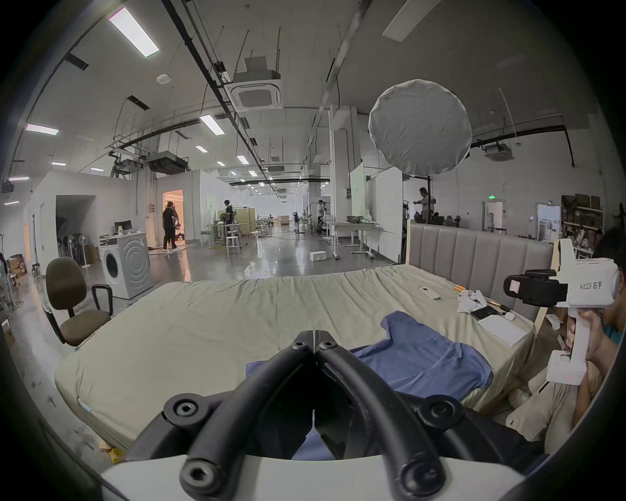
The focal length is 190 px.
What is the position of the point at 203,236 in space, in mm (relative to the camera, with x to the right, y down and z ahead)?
(-4016, -535, 6058)

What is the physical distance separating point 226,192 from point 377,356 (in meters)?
8.313

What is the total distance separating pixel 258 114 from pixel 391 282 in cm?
765.6

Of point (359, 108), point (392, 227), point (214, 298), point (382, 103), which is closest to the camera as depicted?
point (214, 298)

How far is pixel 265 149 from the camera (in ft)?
24.733

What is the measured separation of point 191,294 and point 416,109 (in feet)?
6.439

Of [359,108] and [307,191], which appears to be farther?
[307,191]

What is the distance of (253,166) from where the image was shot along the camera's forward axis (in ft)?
24.188

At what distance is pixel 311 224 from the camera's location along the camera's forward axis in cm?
761.8

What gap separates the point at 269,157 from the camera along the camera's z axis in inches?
301.84

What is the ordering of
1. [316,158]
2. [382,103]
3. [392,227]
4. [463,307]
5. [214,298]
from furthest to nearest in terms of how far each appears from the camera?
[316,158] → [392,227] → [382,103] → [214,298] → [463,307]

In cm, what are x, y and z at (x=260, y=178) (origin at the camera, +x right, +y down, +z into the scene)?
(-230.3, -318.9, 752.0)

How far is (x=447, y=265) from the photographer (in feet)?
3.323

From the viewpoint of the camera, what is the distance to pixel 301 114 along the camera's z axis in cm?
591.2

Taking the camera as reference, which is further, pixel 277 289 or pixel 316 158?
pixel 316 158

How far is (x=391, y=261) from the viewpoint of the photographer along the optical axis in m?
3.311

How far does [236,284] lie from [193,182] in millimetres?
6966

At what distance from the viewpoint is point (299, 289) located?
3.457ft

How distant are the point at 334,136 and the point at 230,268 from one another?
5.554 meters

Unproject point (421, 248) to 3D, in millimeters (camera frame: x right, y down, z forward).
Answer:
(827, -19, 1276)

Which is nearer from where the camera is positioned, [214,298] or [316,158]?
[214,298]

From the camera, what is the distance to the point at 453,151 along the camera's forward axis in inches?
41.26

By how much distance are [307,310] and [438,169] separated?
59.24 inches
